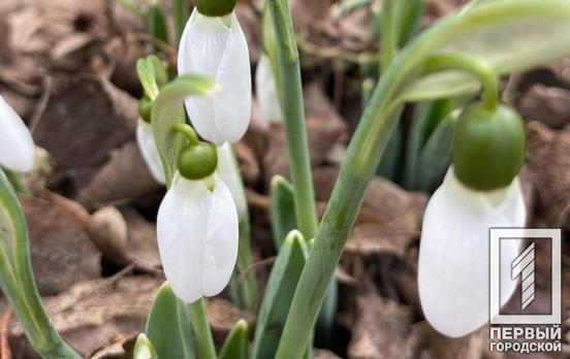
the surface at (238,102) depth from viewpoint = 13.7 centimeters
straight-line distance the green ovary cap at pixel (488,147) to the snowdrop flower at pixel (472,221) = 0.8 centimeters
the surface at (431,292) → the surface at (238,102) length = 3.6 centimeters
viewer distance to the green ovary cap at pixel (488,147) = 11.1 centimeters
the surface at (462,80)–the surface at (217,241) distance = 3.4 centimeters
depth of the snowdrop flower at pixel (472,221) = 11.5 centimeters
